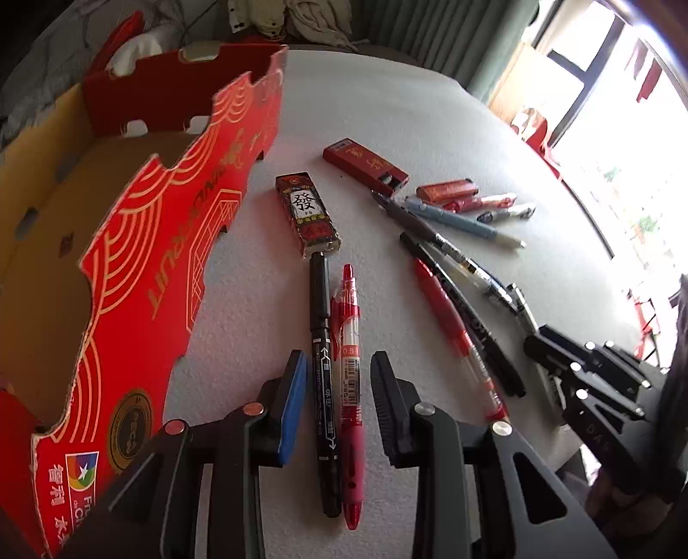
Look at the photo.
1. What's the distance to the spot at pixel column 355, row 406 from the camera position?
10 centimetres
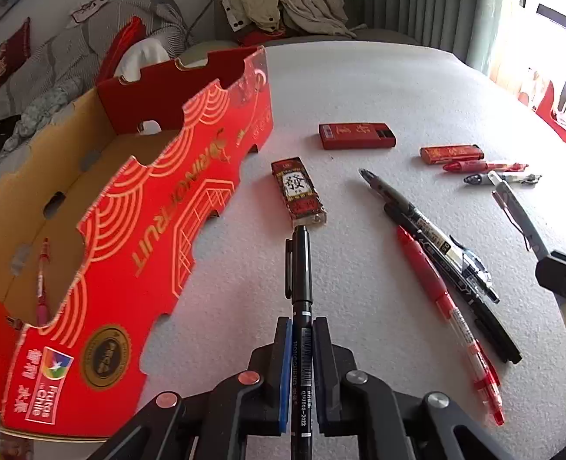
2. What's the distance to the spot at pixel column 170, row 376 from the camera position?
12 centimetres
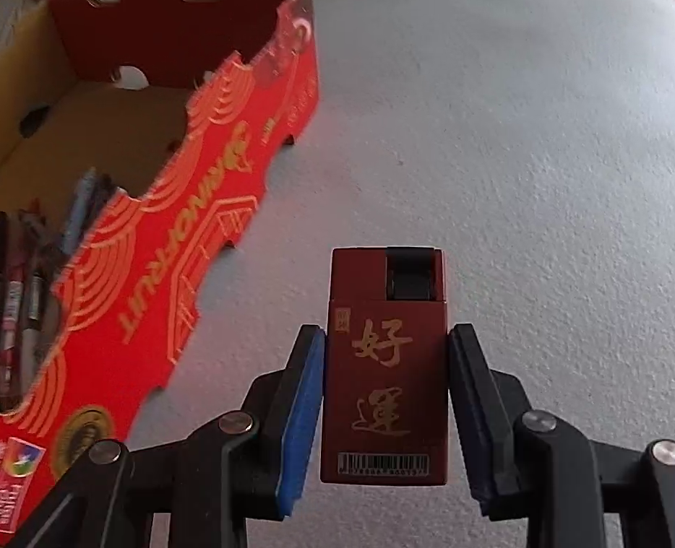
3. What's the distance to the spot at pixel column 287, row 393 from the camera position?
9 centimetres
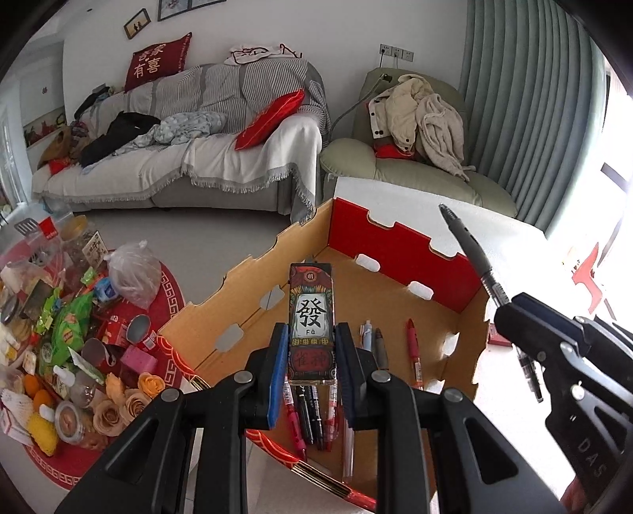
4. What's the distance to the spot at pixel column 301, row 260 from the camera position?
33 centimetres
